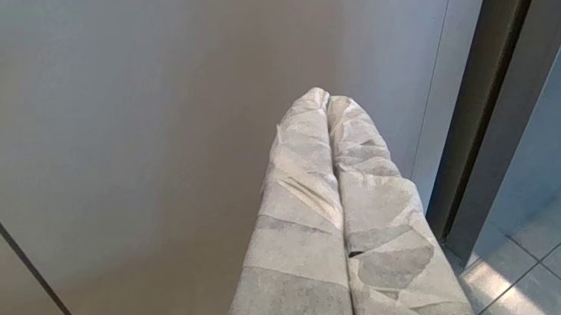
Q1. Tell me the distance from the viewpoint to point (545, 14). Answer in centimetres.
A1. 54.4

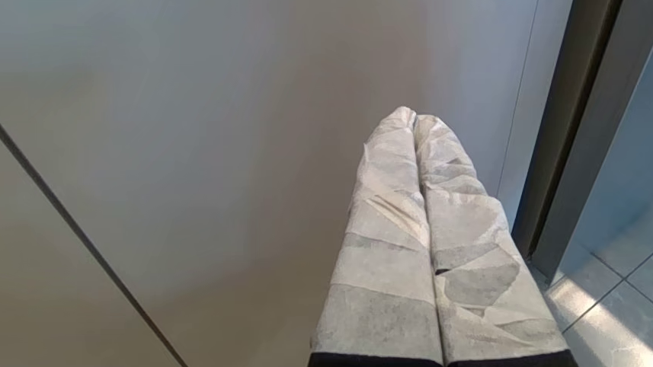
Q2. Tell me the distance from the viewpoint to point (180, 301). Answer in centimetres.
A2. 45.2

